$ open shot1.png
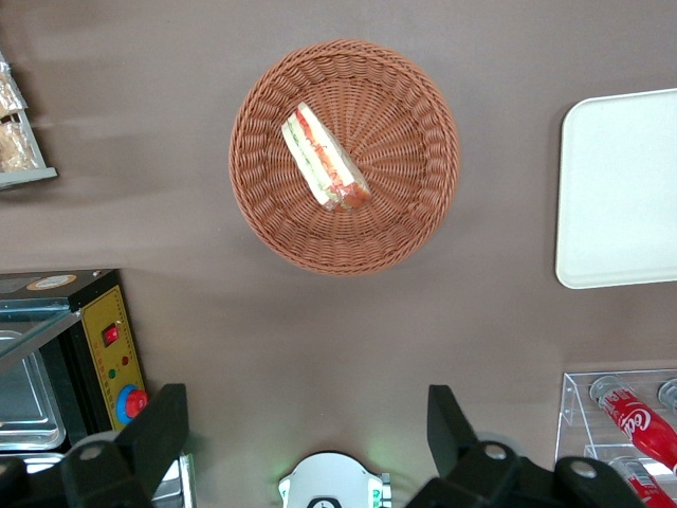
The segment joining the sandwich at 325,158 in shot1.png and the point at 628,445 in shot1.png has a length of 69.8 cm.
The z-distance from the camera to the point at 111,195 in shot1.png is 60.7 cm.
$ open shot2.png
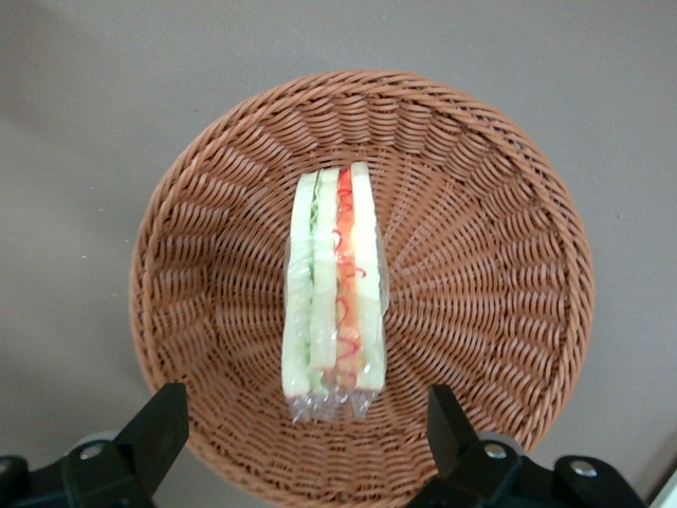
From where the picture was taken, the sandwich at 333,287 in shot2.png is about 21.3 cm away.
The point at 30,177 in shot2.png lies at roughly 30.4 cm from the camera.
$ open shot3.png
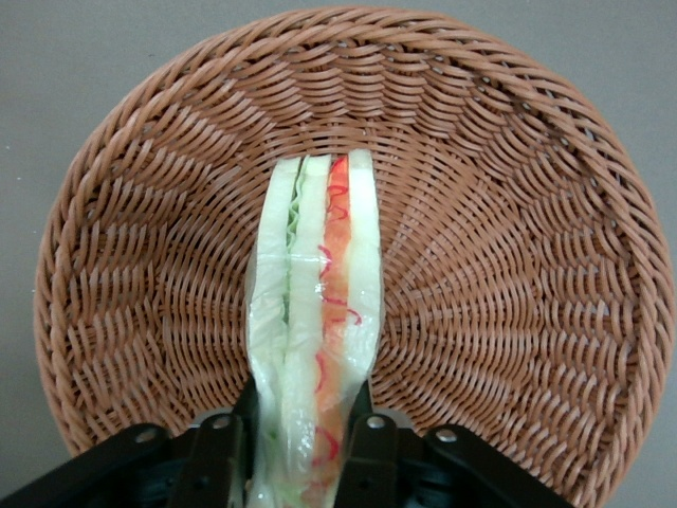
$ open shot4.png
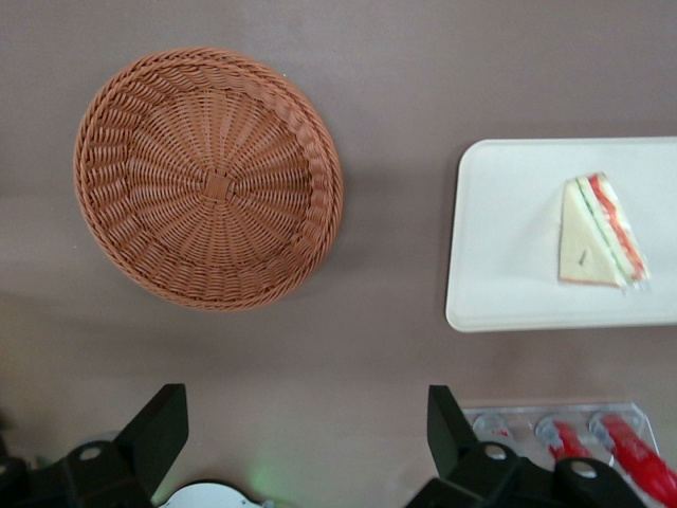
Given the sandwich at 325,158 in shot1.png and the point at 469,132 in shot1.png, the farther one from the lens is the point at 469,132 in shot1.png.
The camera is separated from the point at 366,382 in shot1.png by 68.2 cm.
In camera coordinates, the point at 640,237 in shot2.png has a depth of 30.8 cm.
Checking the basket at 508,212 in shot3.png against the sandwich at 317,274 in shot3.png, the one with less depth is the sandwich.
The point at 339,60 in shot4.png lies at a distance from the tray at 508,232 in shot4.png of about 30.7 cm.
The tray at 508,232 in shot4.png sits 54.9 cm from the camera.
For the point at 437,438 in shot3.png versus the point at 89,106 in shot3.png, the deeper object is the point at 89,106 in shot3.png.
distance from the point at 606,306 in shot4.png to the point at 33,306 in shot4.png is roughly 80.9 cm
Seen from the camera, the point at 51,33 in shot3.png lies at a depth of 22.0 cm.
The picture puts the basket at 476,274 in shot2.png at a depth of 29.5 cm.
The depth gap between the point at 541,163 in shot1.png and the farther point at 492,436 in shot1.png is 13.7 cm.
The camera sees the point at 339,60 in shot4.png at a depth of 46.4 cm.
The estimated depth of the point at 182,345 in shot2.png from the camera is 28.5 cm.
